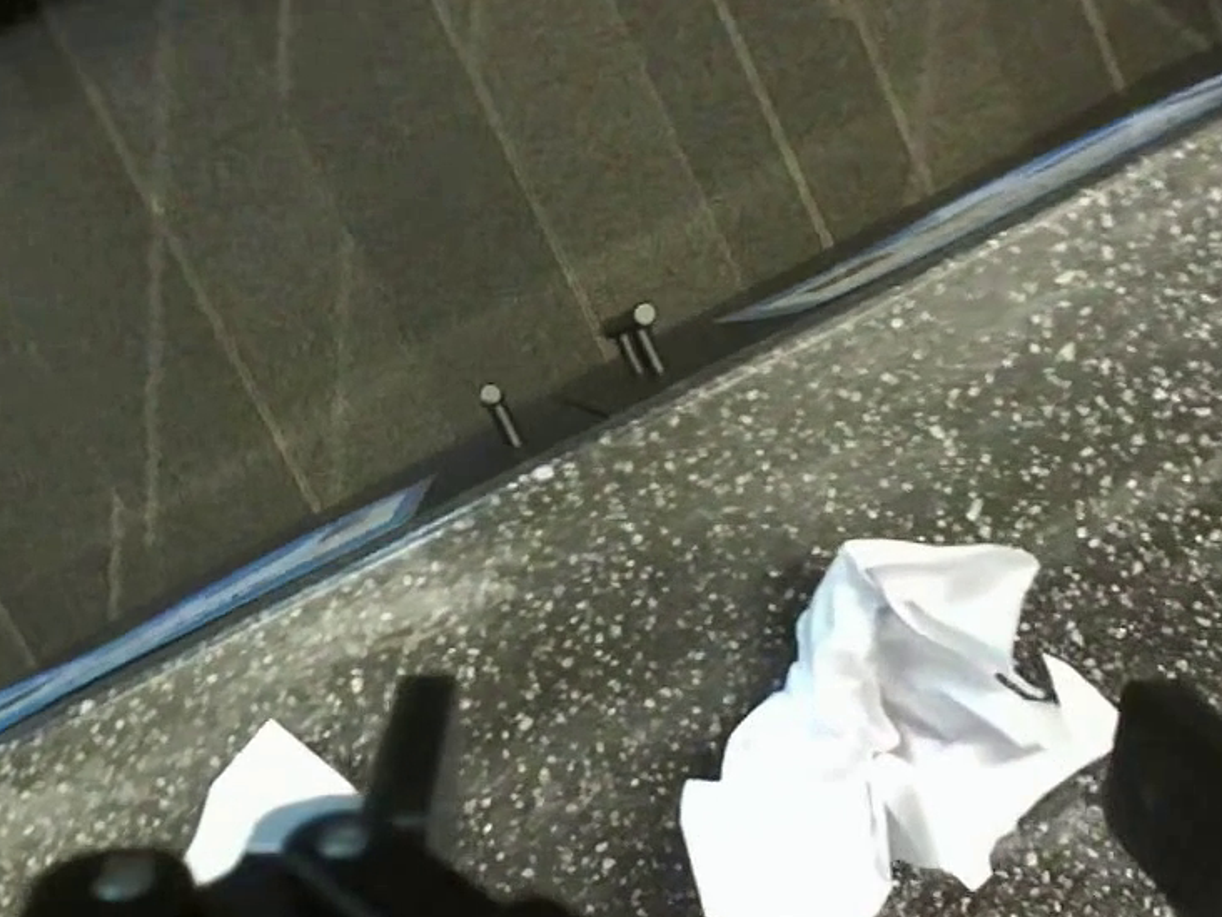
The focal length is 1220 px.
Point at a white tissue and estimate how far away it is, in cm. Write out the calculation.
Location: (890, 764)
Endpoints: (793, 663), (990, 850)
Apparent size = sqrt((990 - 793)**2 + (850 - 663)**2) = 272 px
Real size ~ 5.9 cm
Depth = focal length * real size / apparent size = 1220 * 5.9 / 272 = 26.5 cm
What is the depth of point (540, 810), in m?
0.311
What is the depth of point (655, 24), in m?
1.108
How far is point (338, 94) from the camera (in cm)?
110.1
